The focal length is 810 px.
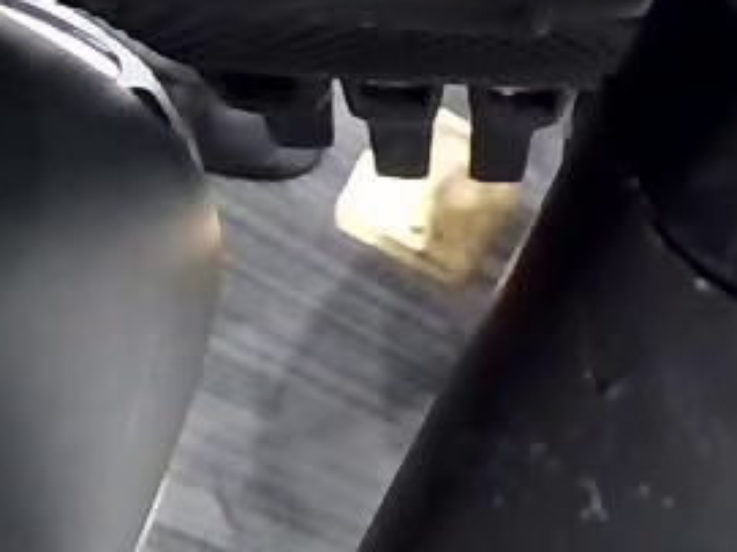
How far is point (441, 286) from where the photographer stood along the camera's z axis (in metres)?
0.643

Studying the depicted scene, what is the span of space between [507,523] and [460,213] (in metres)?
0.571

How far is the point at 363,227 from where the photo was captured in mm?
623

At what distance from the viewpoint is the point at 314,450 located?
0.661m

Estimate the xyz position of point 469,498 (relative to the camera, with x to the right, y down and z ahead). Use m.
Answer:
(0.008, 0.018, 0.066)

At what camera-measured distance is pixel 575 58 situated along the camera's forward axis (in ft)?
0.256

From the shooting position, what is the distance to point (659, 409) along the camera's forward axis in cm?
5.8

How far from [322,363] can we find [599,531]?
591mm

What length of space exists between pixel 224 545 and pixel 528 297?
651mm

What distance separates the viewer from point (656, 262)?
0.192ft

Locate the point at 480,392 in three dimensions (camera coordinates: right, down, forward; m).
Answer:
(0.010, 0.010, 0.069)

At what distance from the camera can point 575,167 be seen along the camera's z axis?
0.227 ft

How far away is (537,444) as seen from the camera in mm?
63

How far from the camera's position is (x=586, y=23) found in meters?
0.069

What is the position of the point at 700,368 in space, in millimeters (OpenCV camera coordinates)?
(25, 7, 57)
